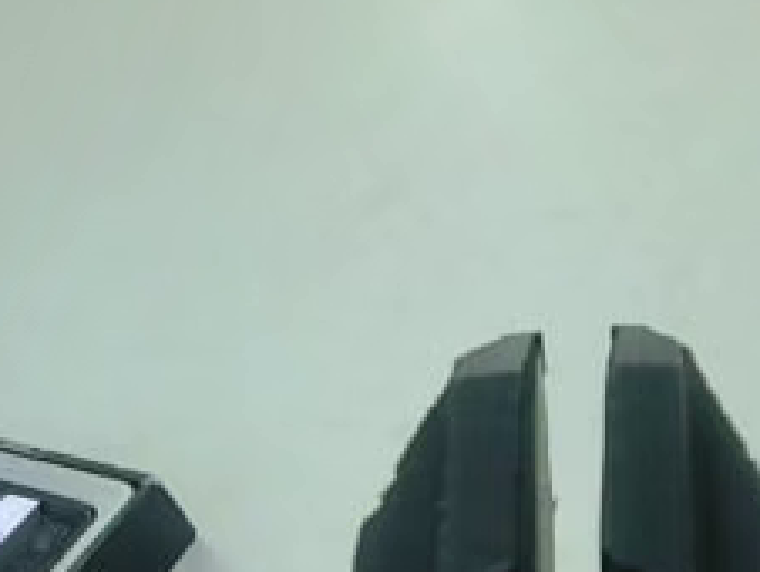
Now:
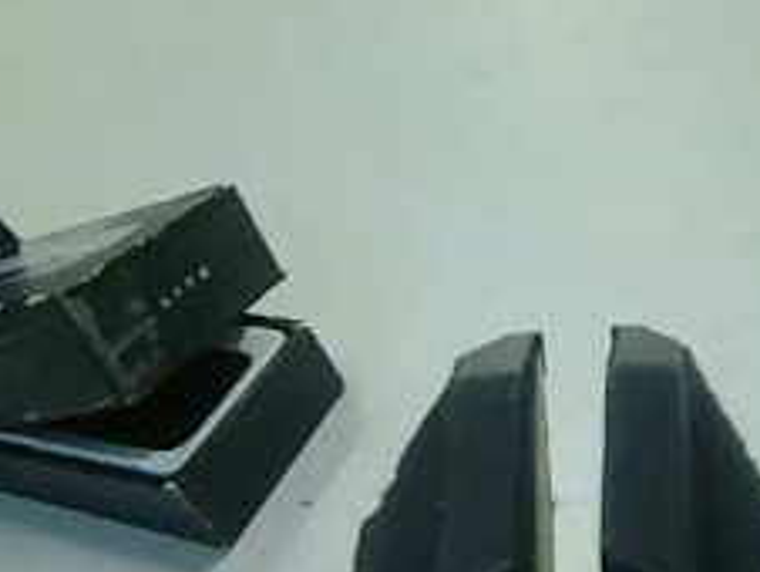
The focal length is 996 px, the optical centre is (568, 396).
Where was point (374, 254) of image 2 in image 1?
[242, 391]
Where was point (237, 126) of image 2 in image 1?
[119, 235]
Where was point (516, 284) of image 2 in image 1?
[375, 437]
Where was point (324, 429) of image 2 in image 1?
out of view
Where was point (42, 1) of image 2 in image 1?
out of view
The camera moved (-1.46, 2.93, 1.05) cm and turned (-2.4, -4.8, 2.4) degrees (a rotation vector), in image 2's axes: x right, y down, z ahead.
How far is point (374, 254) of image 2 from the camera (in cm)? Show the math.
Match in image 1: (242, 391)
Lens distortion: small
With the camera's turn undone = (242, 391) rotated by (2.4, 4.8, -2.4) degrees = (331, 361)
Disparity in y = 361 - 254 = 107 px
Pixels from centre = 361 - 396 = -35 px
Depth = (focal length · move down - pixels from centre · move ahead) / disparity = (996 · 2.93 - (-35) · 1.05) / 107 = (2918.28 - (-36.75)) / 107 = 2955.03 / 107 = 27.6 cm
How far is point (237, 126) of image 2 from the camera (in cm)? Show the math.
Match in image 1: (119, 235)
Lens distortion: small
With the camera's turn undone = (119, 235) rotated by (2.4, 4.8, -2.4) degrees = (206, 215)
Disparity in y = 215 - 126 = 89 px
Pixels from centre = 215 - 396 = -181 px
Depth = (focal length · move down - pixels from centre · move ahead) / disparity = (996 · 2.93 - (-181) · 1.05) / 89 = (2918.28 - (-190.05)) / 89 = 3108.33 / 89 = 34.9 cm
